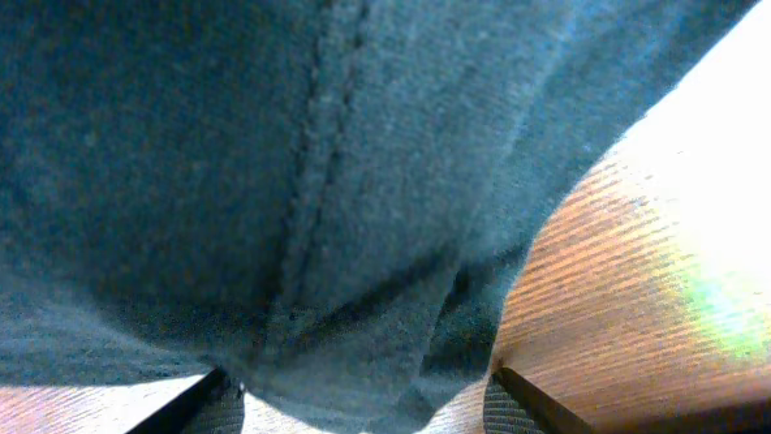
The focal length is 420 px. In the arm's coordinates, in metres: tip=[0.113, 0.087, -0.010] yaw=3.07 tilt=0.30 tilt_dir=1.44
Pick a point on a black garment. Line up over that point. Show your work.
Black garment: at (265, 177)
Going straight down, the gripper lands at: (362, 388)
Offset right in the image ~ -0.016 m
Offset up in the image ~ 0.051 m
Image right, in the arm's axes = (cos(yaw), sin(yaw)) = (cos(3.07), sin(3.07)) = (-0.997, 0.072)
Image up, in the arm's axes = (-sin(yaw), cos(yaw)) = (-0.072, -0.997)
Move = offset right * image right + offset up * image up = -0.016 * (-0.997, 0.072) + 0.051 * (-0.072, -0.997) = (0.012, -0.052) m
New position = tip + move = (0.113, 0.087) + (0.012, -0.052) = (0.125, 0.035) m
Distance to move = sqrt(0.012**2 + (-0.052)**2) = 0.053 m
Lined up before the move (within 0.02 m)? 0.053 >= 0.02, so no
